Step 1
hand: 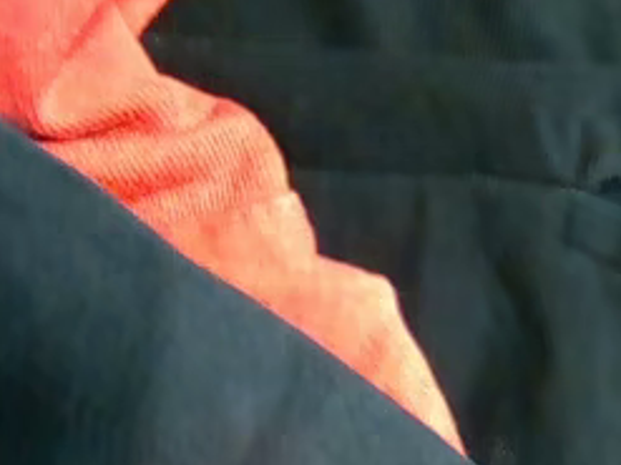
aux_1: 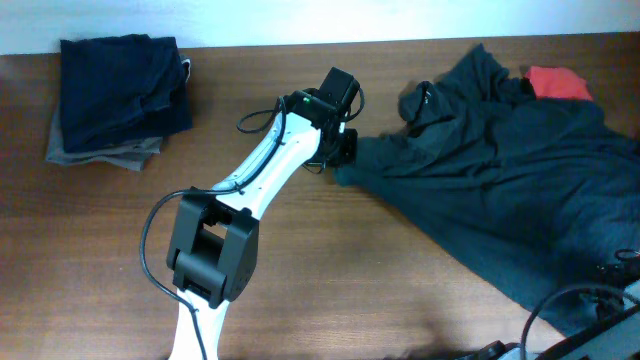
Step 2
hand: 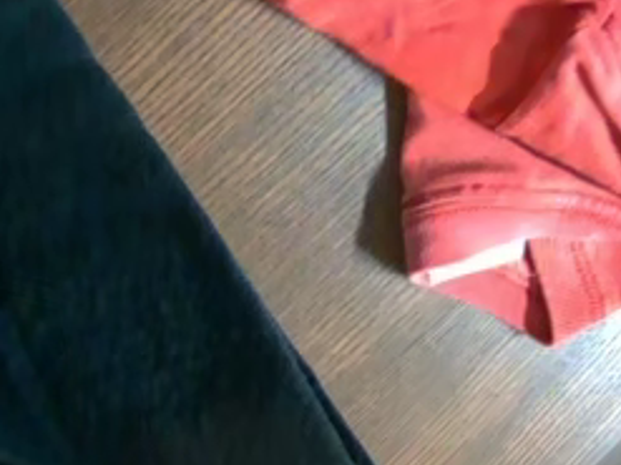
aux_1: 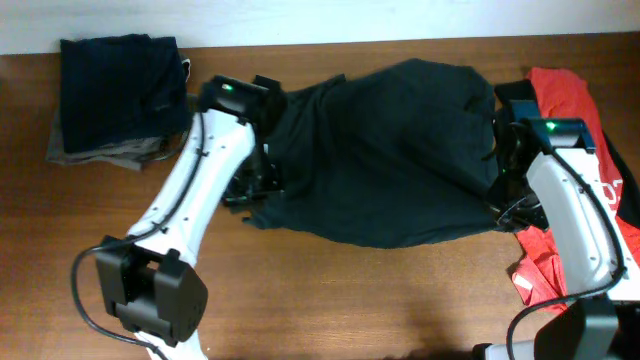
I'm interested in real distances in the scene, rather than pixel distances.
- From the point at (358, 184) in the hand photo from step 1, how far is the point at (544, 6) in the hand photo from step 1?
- Roughly 3.7 cm in a straight line.
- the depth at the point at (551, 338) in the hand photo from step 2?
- Roughly 27.6 cm from the viewpoint.
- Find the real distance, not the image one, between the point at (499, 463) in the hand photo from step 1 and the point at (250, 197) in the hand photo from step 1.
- Around 5.2 cm, point to point.
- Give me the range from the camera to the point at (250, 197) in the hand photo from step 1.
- Roughly 10.9 cm.
